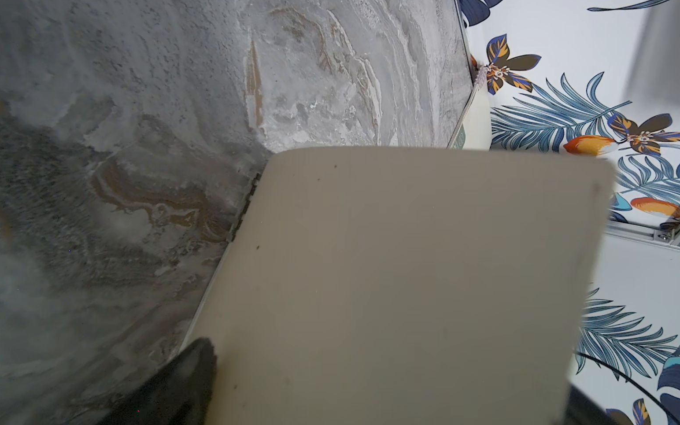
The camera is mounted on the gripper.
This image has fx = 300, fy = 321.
[INFO] the surface at (21, 350) distance to camera: 14 centimeters
[INFO] the surface at (444, 68) camera range: 39 centimeters
[INFO] Euclidean distance the surface at (319, 60) to the surface at (104, 98): 14 centimeters
